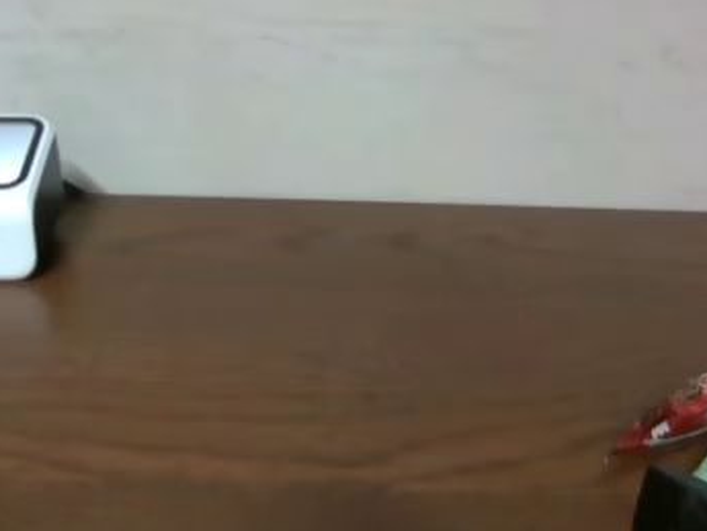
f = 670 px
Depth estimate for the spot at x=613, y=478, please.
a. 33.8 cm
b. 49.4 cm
a
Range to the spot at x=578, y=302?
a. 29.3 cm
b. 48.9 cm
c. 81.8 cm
b
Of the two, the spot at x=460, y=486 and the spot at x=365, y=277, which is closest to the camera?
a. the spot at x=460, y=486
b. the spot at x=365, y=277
a
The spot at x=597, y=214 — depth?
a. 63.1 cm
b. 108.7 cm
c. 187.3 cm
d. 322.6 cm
a
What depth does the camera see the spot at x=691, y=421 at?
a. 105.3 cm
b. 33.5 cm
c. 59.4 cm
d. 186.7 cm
b
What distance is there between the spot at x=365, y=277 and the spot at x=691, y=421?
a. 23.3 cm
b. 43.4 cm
a
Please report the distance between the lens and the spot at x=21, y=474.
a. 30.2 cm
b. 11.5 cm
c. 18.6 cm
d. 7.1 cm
a
